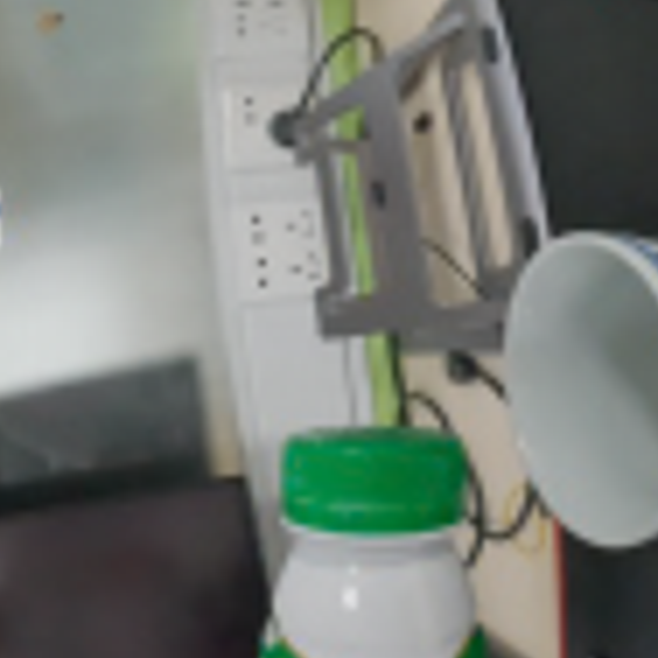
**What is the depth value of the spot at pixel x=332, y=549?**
About 10.2 cm

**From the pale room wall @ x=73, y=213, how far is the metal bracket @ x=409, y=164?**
About 30.5 cm

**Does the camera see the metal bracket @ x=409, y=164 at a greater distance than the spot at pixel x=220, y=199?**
Nope

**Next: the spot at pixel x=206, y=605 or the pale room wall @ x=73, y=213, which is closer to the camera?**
The spot at pixel x=206, y=605

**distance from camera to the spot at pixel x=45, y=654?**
About 37.0 cm

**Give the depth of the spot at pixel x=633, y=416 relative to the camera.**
About 16.0 cm

